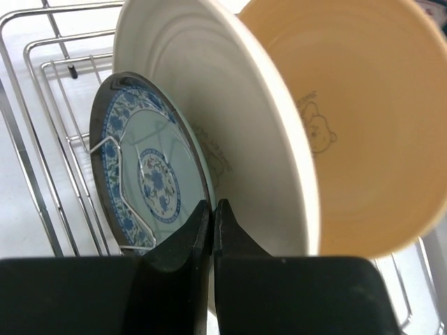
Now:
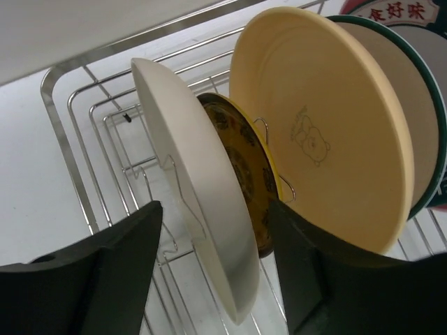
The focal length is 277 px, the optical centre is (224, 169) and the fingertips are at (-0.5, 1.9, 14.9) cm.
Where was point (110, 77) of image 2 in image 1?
[68, 9]
